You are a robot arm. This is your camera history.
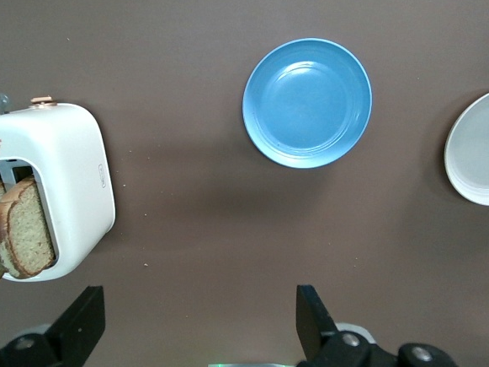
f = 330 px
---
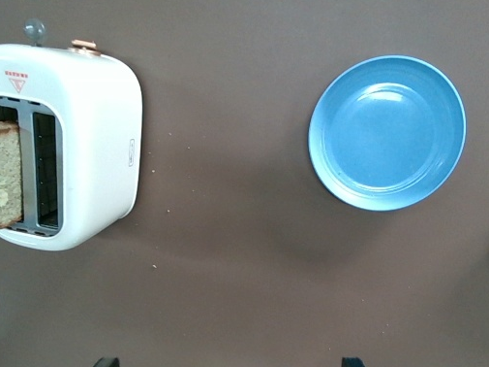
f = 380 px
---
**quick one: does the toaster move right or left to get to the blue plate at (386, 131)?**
Right

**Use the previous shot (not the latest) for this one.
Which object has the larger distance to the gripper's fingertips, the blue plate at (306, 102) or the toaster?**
The blue plate

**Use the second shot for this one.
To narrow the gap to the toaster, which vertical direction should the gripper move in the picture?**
Up

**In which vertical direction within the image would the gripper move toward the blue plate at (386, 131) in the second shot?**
Up

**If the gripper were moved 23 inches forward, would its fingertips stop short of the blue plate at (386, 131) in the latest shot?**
No

